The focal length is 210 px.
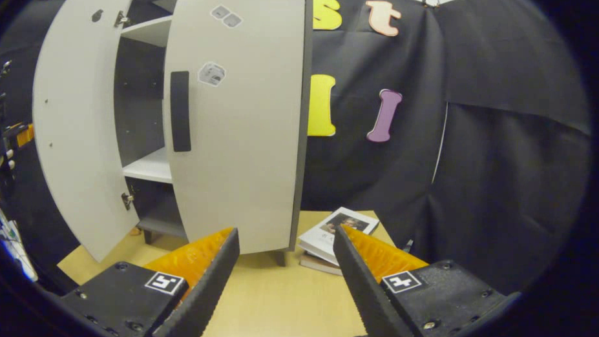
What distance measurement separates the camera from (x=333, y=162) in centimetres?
103.0

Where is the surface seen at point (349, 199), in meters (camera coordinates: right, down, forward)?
(0.282, 0.197, 1.121)

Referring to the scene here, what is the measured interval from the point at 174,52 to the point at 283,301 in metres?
0.725

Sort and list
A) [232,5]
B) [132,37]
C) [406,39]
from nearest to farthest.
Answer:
[232,5]
[132,37]
[406,39]

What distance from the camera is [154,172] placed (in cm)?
46.0

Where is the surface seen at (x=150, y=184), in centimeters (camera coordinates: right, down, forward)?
(-50.7, 7.8, 57.7)

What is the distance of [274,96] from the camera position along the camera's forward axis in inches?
14.17

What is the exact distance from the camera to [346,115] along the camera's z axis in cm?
93.5

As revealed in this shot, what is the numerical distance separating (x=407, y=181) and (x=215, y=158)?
1.040 metres

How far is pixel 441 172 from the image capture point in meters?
0.960

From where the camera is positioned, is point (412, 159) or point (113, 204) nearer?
point (113, 204)

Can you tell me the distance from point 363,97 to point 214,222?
0.860m

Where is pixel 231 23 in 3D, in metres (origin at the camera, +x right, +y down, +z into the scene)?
(-0.115, -0.291, 0.265)

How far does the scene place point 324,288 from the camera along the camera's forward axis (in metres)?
0.537

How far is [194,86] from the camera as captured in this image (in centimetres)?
29.7

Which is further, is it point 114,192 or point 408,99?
point 408,99

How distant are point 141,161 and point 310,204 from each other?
866mm

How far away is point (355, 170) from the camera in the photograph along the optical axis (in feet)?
3.445

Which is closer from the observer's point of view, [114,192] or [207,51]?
[207,51]

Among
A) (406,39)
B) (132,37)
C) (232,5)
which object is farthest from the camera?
(406,39)

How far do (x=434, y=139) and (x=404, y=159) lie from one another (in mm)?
220

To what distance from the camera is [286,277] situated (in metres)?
0.573

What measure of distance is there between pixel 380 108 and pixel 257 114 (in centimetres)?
75.8
